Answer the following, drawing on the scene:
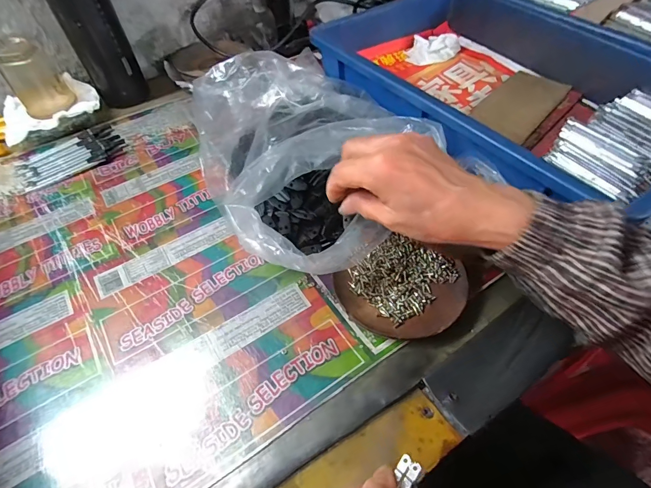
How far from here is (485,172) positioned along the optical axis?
1.185ft

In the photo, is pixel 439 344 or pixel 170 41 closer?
pixel 439 344

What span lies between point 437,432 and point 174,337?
0.222m

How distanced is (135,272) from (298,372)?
0.616ft

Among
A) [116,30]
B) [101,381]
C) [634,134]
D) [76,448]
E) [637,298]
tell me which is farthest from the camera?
[116,30]

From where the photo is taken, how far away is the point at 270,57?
1.400 ft

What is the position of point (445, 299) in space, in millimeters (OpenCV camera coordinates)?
(103, 48, 314)

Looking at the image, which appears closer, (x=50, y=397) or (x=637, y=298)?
(x=637, y=298)

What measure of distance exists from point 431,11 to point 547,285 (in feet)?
1.783

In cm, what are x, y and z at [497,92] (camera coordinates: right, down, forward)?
(23.5, -20.7, 50.1)

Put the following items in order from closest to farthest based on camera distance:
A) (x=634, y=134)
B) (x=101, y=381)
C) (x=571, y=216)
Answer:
(x=571, y=216)
(x=101, y=381)
(x=634, y=134)

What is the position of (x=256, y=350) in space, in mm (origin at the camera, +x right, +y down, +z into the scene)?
(-57, 88, 303)

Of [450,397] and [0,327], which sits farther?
[0,327]

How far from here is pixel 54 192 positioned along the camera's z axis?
41.9 centimetres

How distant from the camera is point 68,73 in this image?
1.639 feet

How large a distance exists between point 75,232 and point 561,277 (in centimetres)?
43.9

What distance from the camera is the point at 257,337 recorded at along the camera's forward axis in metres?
0.310

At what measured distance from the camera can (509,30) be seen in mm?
553

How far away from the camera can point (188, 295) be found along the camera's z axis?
0.336 m

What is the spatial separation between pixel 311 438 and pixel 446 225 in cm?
17.5

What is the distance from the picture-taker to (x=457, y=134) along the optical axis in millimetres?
365

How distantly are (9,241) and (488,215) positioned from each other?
0.454m

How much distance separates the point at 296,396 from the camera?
280 millimetres
